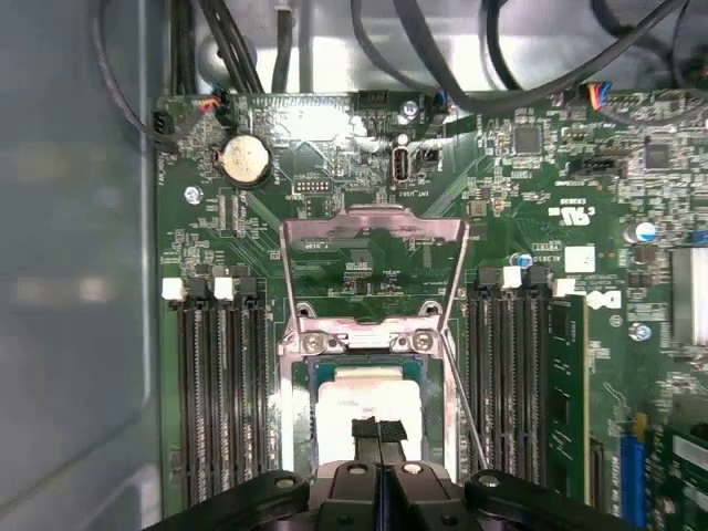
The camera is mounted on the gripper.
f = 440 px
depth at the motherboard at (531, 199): 0.20 metres.
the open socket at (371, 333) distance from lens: 0.19 metres.
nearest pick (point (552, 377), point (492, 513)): Point (492, 513).
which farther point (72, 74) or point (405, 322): Point (405, 322).
